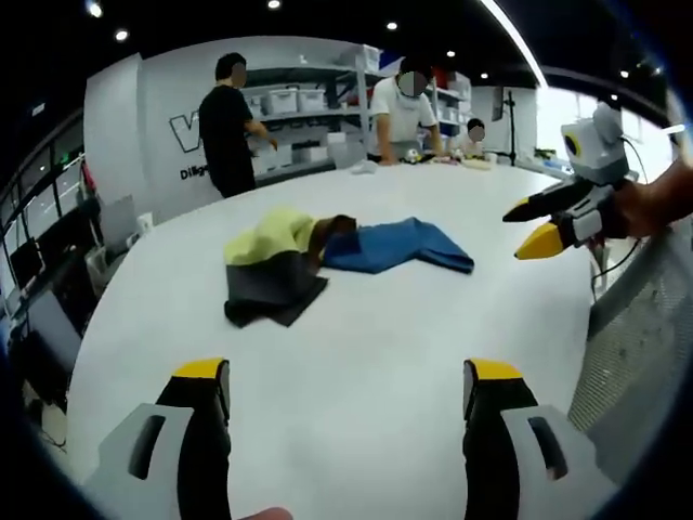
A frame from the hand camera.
Q: I need the actual distance from point x=442, y=291 to the white table at x=357, y=358, not the on-screen one. Measure in inches. Leave out the unit.
A: 5.0
Q: Who's closer to the camera, point x=206, y=221 or point x=491, y=317?
A: point x=491, y=317
Q: How much greater is the camera distance to point x=262, y=98 than to the white table at x=357, y=358? Measure in inches. Leave out the unit.
A: 58.9
Q: What's the camera depth reading for point x=244, y=290? Measure in inches. Leave out the unit.
A: 10.2
Q: which is deeper point x=251, y=86 or point x=442, y=291
A: point x=251, y=86
Q: How far does the camera sit from point x=362, y=399? Measure in inches. Leave out the unit.
A: 6.0
Q: How far is point x=244, y=290 to point x=251, y=86? Measure in inches. Leave out the unit.
A: 110.0
